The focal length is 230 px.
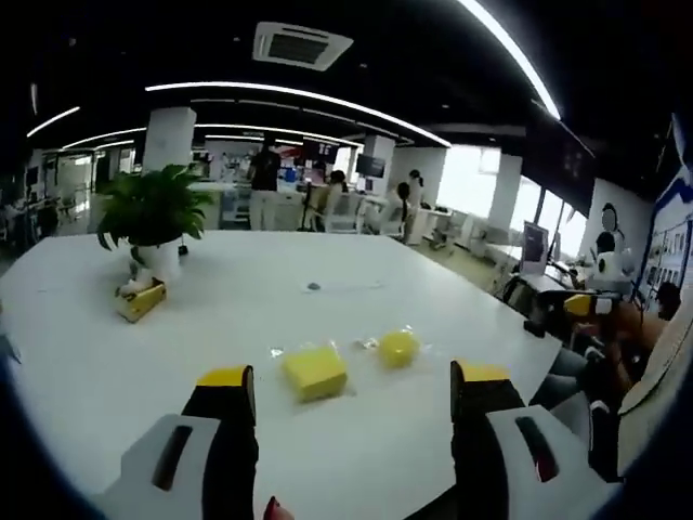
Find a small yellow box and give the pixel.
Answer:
(142, 300)

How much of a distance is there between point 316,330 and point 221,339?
208 mm

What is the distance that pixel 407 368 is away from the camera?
416 mm

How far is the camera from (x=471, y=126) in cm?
364.5

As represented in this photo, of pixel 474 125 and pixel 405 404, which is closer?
pixel 405 404

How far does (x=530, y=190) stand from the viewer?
142.69 inches

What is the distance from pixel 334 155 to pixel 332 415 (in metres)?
3.684

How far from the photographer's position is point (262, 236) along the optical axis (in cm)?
103.0

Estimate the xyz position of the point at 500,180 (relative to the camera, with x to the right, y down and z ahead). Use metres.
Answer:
(3.424, -1.817, 4.203)

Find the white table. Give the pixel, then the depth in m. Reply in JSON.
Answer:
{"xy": [325, 314], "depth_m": 0.549}

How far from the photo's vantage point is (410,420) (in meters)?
0.296

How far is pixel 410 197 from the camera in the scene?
3582 mm

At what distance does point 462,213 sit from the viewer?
4.604 m

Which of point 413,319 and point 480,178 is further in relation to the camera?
point 480,178

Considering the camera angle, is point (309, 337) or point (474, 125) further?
point (474, 125)

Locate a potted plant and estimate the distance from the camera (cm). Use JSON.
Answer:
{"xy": [155, 217], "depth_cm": 38.4}

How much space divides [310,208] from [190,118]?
3.946 m

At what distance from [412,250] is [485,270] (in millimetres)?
3520

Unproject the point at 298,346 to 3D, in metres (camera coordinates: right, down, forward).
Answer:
(-0.105, 0.171, 0.427)

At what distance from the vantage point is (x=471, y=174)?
484.6cm
